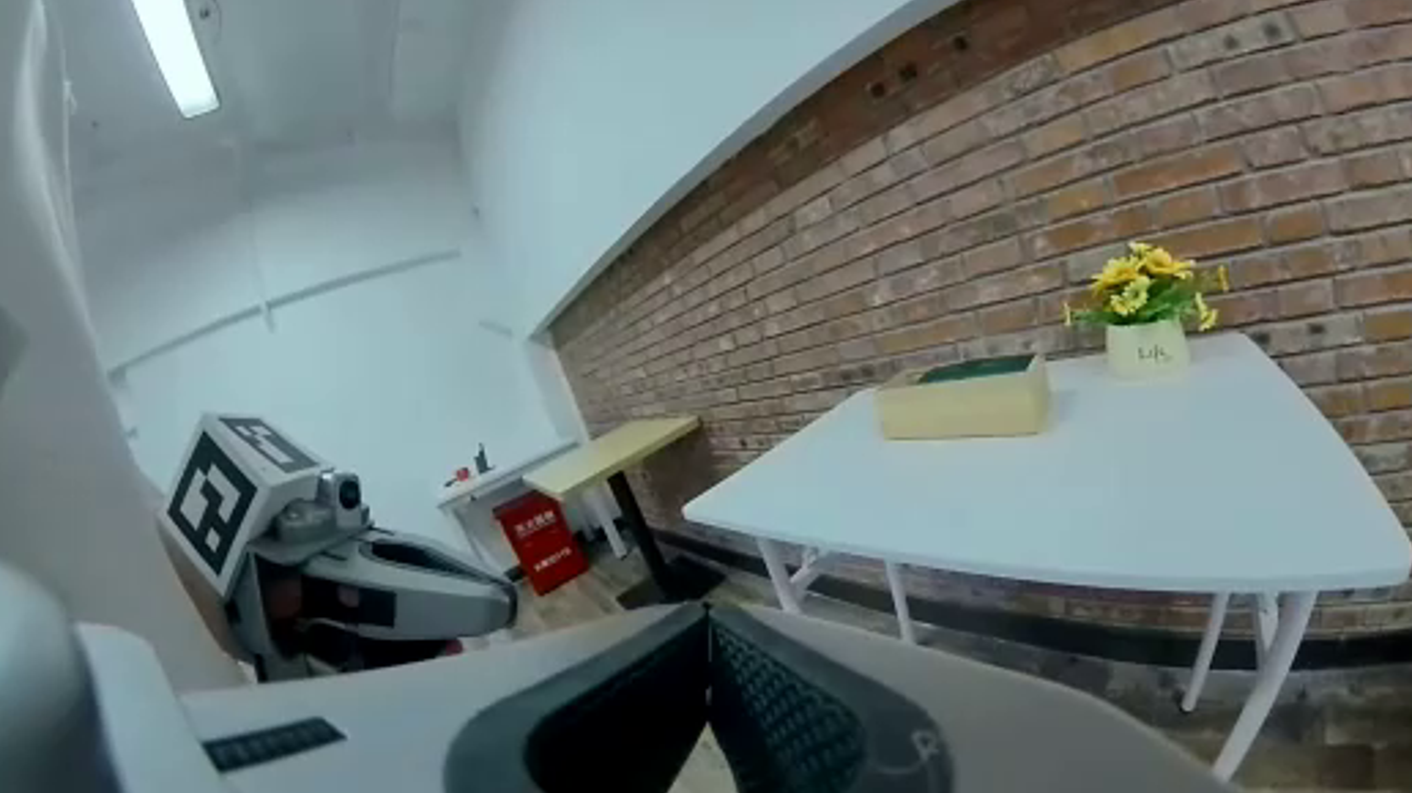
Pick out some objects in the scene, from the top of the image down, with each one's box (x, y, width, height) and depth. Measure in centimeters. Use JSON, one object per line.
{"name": "small wooden table", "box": [525, 416, 197, 194], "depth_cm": 154.1}
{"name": "red box", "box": [495, 492, 93, 104], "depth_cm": 216.9}

